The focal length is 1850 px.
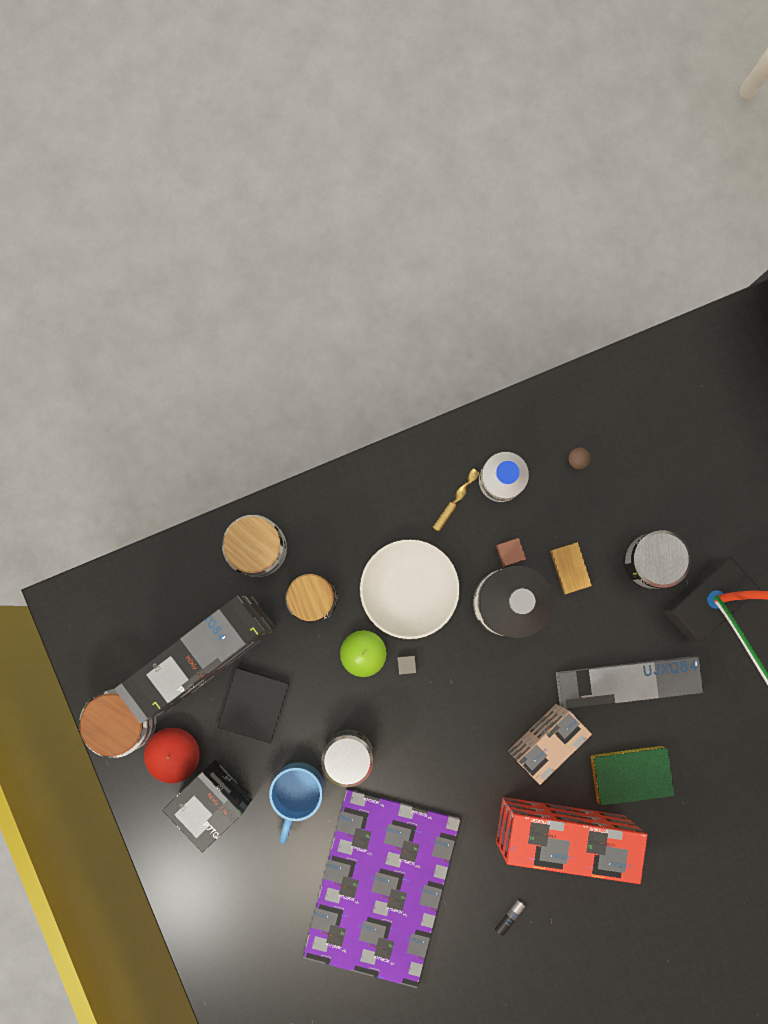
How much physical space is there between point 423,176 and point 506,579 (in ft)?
4.001

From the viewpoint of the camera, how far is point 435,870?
2.444 meters

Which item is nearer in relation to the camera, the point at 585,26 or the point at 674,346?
the point at 674,346

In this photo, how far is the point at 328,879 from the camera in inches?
96.20

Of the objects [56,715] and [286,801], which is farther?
[56,715]

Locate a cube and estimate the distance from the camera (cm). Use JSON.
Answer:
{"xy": [511, 552], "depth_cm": 246.0}

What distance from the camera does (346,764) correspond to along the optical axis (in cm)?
235.3

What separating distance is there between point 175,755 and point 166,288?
109.4 centimetres

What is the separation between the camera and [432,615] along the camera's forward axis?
2.474 meters

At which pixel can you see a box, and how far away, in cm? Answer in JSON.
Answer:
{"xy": [195, 658], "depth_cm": 218.5}

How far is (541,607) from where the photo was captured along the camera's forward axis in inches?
87.52

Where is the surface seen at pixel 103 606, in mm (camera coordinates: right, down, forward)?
(-378, 127, 2485)

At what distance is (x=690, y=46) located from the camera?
3.260 m

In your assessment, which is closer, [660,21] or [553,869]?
[553,869]

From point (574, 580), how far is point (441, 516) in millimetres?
197

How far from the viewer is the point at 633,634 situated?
2485 millimetres

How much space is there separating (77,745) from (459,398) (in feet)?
2.962

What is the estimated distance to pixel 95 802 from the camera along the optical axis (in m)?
2.814

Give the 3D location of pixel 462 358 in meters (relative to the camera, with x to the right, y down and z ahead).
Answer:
(0.137, -0.268, 3.229)
